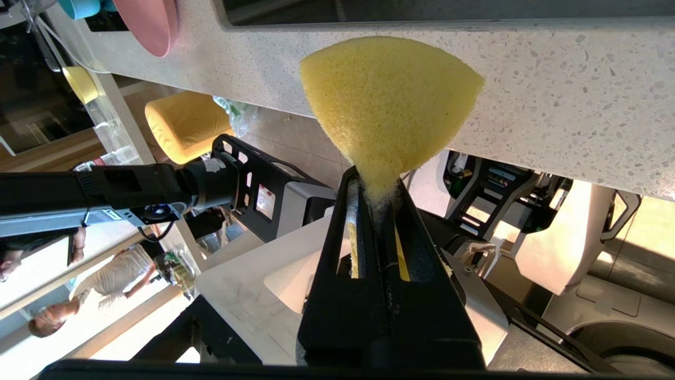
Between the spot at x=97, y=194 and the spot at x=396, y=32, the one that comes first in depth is the spot at x=396, y=32.
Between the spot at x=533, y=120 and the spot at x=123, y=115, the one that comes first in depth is the spot at x=533, y=120.
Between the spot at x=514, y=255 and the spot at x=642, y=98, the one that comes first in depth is the spot at x=642, y=98.
